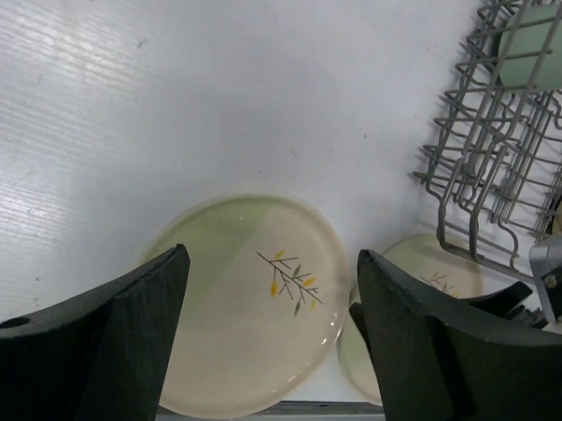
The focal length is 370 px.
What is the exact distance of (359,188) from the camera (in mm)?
360

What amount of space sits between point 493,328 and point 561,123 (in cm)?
52.9

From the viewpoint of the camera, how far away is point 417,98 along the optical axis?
36.4cm

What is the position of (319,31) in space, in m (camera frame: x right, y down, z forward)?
(0.033, -0.152, 0.309)

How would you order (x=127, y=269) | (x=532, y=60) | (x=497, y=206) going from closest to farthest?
1. (x=127, y=269)
2. (x=532, y=60)
3. (x=497, y=206)

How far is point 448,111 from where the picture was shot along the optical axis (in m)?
0.384

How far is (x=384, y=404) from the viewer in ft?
0.362

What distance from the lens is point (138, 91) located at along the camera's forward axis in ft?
0.863

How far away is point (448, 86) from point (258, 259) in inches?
10.48

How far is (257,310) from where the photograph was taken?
342 millimetres

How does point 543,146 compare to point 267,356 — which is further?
point 543,146

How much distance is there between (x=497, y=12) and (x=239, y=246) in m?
0.358

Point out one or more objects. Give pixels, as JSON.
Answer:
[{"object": "grey wire dish rack", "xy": [474, 172]}]

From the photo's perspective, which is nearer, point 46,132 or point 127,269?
point 46,132

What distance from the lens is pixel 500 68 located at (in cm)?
37.7

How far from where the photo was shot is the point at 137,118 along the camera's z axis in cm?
26.7

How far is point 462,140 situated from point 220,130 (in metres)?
0.271

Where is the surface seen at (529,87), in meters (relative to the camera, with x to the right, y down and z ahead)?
(0.222, -0.110, 0.319)
